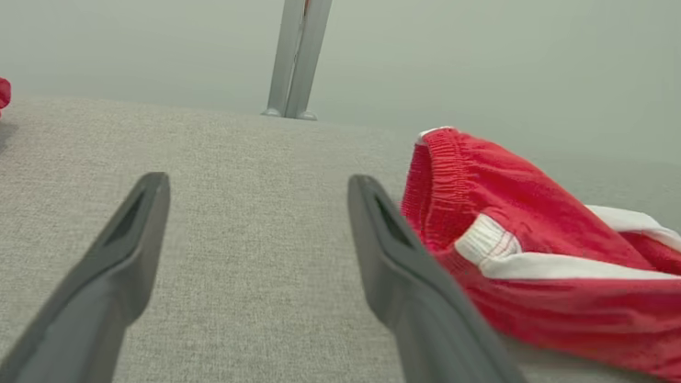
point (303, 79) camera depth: 78.4 centimetres
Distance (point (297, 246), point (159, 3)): 54.5 centimetres
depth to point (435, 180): 28.9 centimetres
